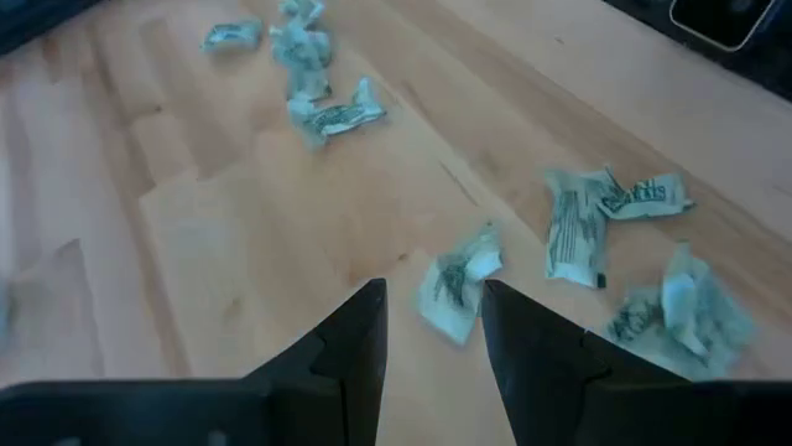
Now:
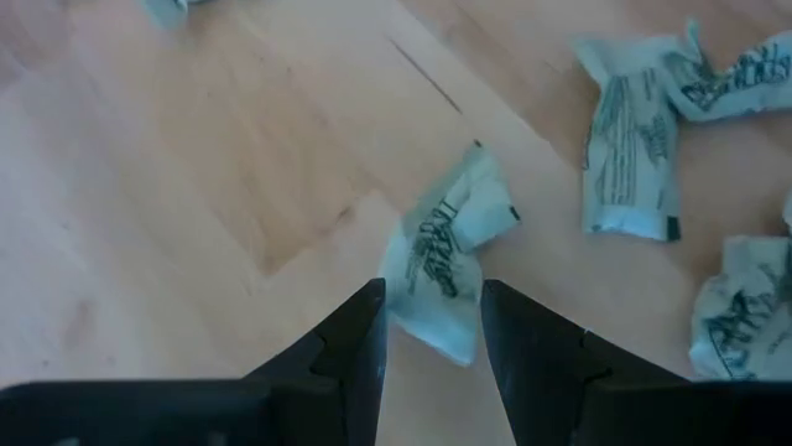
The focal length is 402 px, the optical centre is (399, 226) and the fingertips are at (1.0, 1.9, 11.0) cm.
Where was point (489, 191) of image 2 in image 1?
[489, 249]
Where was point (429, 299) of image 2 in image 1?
[446, 304]
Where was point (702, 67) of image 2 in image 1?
[615, 189]
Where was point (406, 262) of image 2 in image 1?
[436, 280]
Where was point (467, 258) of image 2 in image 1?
[472, 285]
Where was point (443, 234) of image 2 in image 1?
[460, 271]
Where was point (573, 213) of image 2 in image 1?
[540, 267]
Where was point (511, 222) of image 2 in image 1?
[499, 266]
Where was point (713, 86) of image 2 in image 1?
[619, 199]
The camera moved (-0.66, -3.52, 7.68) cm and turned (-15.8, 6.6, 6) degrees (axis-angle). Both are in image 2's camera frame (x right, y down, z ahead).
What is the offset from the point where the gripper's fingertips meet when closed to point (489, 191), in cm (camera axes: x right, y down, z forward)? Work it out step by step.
In image 1: (489, 249)
Lens distortion: small
Without the rotation = (489, 249) rotated by (15.8, -6.6, -6) degrees = (439, 130)
Parallax in y = 130 - 191 = -61 px
Pixels from centre = 130 - 226 = -96 px
Depth = (focal length * move down - pixels from centre * move ahead) / parallax = (402 * (-3.52) - (-96) * 7.68) / (-61) = (-1415.04 - (-737.28)) / (-61) = -677.76 / (-61) = 11.1 cm
Right of the camera = (x - centre x) * depth / focal length = (489 - 399) * 11.1 / 402 = 2.5 cm
Down from the camera = (y - centre y) * depth / focal length = (191 - 226) * 11.1 / 402 = -1.0 cm
Offset = (right, down, depth) - fingertips = (2.5, -1.0, 11.1) - (1.0, 1.9, 11.0) = (1.5, -2.9, 0.1) cm
Between the fingers? no
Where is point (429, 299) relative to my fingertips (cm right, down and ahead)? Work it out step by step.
In image 1: (446, 304)
Lens distortion: small
Without the rotation = (446, 304) rotated by (15.8, -6.6, -6) degrees = (401, 189)
Parallax in y = 189 - 299 = -110 px
Pixels from centre = 189 - 226 = -37 px
Depth = (focal length * move down - pixels from centre * move ahead) / parallax = (402 * (-3.52) - (-37) * 7.68) / (-110) = (-1415.04 - (-284.16)) / (-110) = -1130.88 / (-110) = 10.3 cm
Right of the camera = (x - centre x) * depth / focal length = (429 - 399) * 10.3 / 402 = 0.8 cm
Down from the camera = (y - centre y) * depth / focal length = (299 - 226) * 10.3 / 402 = 1.9 cm
Offset = (right, down, depth) - fingertips = (0.8, 1.9, 10.3) - (1.0, 1.9, 11.0) = (-0.2, 0.0, -0.7) cm
Between the fingers? yes
